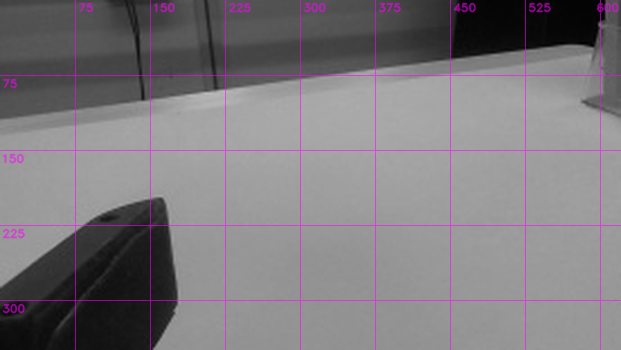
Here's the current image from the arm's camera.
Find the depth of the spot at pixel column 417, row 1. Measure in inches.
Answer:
The camera is 70.5 inches from the spot at pixel column 417, row 1.
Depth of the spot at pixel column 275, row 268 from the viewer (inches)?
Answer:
9.6 inches, roughly.
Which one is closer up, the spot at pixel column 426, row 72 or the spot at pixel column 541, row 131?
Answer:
The spot at pixel column 541, row 131 is in front.
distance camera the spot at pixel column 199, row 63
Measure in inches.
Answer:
60.3 inches, roughly.
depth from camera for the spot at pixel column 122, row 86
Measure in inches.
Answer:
Depth: 57.2 inches.
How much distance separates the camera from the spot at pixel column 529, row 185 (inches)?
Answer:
Around 12.2 inches.
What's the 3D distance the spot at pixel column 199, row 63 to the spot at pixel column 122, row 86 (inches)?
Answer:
Roughly 9.0 inches in a straight line.
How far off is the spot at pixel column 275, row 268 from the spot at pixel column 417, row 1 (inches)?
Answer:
Looks like 68.6 inches.
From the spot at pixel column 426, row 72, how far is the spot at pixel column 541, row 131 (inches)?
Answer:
I get 8.2 inches.
